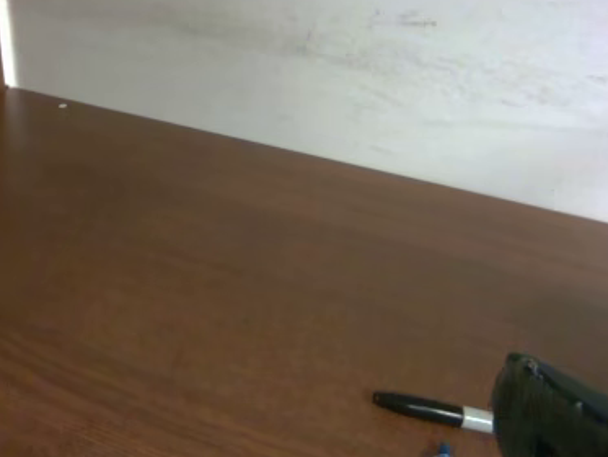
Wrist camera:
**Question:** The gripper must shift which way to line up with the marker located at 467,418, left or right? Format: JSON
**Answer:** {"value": "right"}

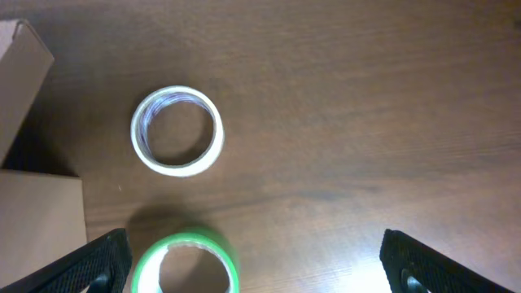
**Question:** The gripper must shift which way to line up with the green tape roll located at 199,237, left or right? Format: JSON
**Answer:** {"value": "left"}

